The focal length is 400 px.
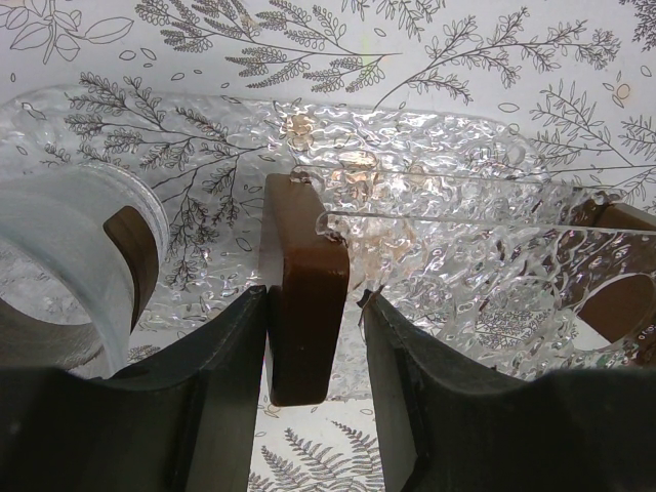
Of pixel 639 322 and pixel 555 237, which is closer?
pixel 555 237

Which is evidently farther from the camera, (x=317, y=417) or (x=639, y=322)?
(x=317, y=417)

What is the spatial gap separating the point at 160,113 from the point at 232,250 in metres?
0.072

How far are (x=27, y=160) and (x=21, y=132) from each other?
0.012 meters

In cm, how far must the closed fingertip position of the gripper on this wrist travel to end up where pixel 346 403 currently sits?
12.7

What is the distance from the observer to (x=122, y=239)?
12.9 centimetres

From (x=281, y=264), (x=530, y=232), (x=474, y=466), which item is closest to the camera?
(x=474, y=466)

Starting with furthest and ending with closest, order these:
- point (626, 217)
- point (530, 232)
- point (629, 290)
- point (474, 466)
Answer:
point (626, 217) → point (629, 290) → point (530, 232) → point (474, 466)

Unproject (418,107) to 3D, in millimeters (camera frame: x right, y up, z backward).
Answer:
(48, 69, -195)

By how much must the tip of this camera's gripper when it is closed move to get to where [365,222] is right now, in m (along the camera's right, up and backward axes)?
(0.016, 0.027, 0.020)

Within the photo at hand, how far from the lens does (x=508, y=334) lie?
0.162m

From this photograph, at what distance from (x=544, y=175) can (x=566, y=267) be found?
0.274 ft

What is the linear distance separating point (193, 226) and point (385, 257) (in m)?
0.105

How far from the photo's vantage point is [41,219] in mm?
94

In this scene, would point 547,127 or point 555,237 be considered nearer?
point 555,237

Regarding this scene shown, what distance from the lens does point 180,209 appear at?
193 millimetres

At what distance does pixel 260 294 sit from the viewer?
13.6 centimetres

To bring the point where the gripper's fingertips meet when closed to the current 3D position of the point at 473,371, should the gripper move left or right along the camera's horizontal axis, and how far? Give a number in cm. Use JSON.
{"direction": "right", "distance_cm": 3.0}

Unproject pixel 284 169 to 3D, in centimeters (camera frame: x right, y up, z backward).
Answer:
(-1.7, 3.9, -19.5)

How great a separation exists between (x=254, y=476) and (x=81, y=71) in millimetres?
246

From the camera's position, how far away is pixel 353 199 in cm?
20.2

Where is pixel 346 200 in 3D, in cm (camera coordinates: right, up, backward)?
(1.3, 2.5, -20.1)

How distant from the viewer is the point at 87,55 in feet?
0.549

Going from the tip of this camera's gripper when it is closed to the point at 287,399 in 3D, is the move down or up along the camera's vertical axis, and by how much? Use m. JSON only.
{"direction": "down", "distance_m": 0.031}

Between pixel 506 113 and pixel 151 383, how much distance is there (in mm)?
205

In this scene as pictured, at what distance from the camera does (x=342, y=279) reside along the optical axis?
0.111 metres

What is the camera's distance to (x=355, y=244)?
0.131m
